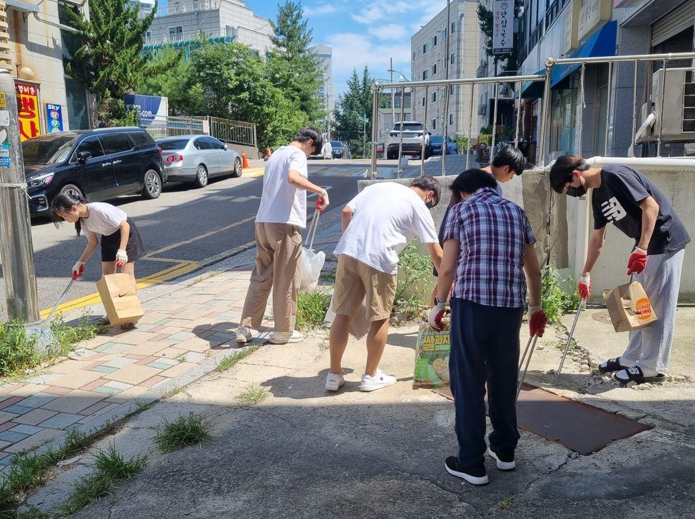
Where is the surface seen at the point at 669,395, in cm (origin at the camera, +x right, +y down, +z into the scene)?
(225, 94, 469)

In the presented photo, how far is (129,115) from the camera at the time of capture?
2646 centimetres

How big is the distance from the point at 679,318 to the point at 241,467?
4580 millimetres

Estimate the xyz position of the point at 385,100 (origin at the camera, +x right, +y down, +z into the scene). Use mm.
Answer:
(620, -2555, 11044)

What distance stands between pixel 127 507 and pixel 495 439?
198cm

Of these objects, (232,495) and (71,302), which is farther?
(71,302)

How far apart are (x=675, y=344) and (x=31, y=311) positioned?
534 centimetres

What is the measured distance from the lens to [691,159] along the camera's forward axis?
21.6 ft

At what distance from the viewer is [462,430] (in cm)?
361

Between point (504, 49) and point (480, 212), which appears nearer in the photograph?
point (480, 212)

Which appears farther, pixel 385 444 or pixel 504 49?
pixel 504 49

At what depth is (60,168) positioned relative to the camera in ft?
46.3

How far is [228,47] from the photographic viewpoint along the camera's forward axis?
32.0 metres

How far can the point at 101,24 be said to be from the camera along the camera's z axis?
25.0 meters

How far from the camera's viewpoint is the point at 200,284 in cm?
867

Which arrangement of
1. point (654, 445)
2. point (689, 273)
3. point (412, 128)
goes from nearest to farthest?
point (654, 445), point (689, 273), point (412, 128)

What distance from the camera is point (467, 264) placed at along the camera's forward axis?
3612 mm

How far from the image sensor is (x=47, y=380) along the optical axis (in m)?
5.32

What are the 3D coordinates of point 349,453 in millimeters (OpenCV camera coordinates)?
(10, 1136, 3963)

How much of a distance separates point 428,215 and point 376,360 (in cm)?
112

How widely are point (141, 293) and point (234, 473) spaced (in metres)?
4.87

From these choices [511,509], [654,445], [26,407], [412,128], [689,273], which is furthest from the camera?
[412,128]

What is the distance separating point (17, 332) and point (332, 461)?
3.03m
